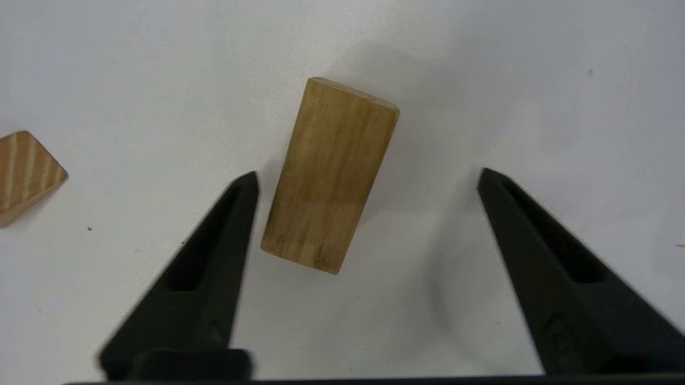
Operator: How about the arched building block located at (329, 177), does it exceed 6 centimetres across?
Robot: No
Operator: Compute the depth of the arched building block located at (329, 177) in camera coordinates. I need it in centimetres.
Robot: 10.8 centimetres
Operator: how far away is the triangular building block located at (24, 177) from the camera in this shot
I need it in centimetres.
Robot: 14.0 centimetres
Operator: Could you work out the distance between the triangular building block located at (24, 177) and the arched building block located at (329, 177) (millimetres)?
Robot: 130 millimetres
